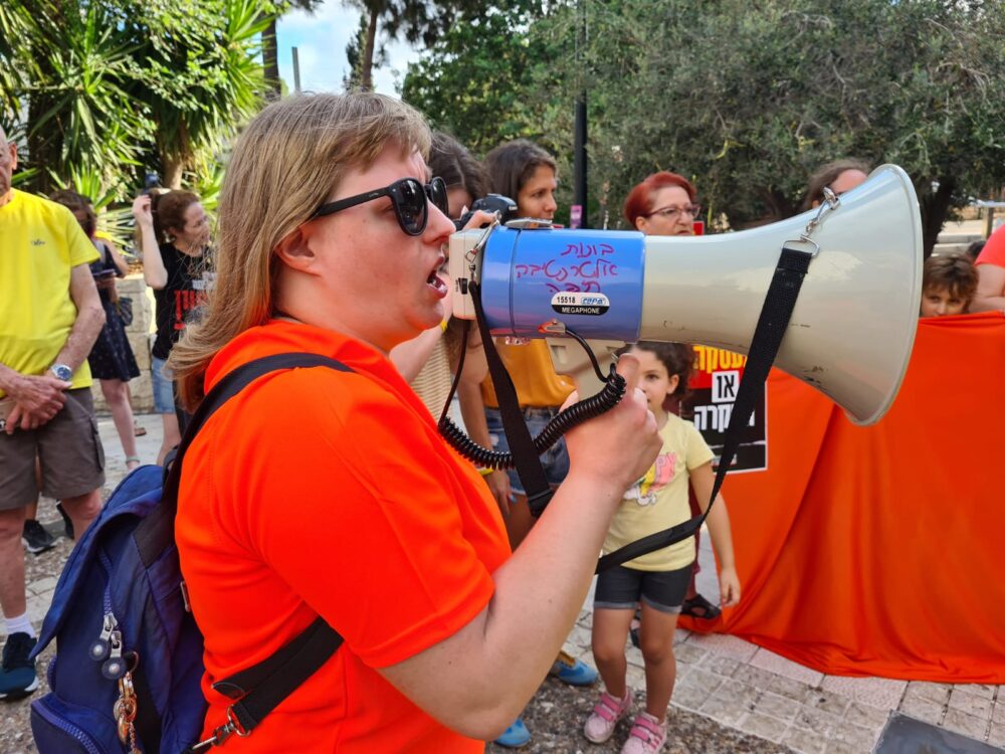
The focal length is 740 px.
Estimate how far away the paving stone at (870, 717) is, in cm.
276.6
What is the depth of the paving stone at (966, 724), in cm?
270.3
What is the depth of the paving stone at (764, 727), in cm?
271.3
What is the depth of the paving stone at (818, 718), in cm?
274.4
